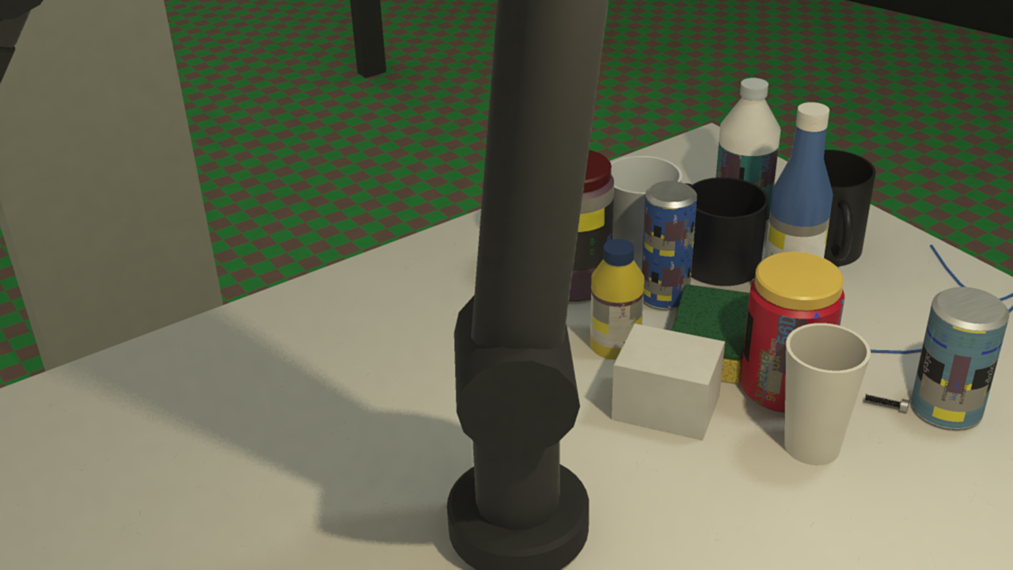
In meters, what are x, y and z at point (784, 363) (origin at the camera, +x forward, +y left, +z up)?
(1.095, -0.257, -0.073)

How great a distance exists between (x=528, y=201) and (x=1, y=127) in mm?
1430

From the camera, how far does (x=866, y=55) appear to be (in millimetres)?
3470

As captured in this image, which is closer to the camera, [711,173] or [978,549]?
[978,549]

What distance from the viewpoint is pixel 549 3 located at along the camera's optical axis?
28.27 inches

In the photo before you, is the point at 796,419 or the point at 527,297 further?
the point at 796,419

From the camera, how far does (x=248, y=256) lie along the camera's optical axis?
2.649 m

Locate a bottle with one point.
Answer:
(615, 298)

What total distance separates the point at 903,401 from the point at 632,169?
0.407 metres

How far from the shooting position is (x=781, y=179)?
1.194m

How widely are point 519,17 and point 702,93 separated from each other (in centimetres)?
263.6

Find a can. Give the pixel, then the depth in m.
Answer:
(668, 242), 1.225 m

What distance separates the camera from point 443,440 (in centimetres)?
111.3

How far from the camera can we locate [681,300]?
4.038 ft

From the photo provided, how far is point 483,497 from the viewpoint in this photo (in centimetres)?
96.7

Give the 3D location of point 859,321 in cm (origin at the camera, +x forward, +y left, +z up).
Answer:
(125.1, -37.3, -3.9)

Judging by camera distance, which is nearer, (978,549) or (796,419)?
(978,549)

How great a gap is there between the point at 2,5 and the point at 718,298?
747mm

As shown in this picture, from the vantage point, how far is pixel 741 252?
4.230 ft
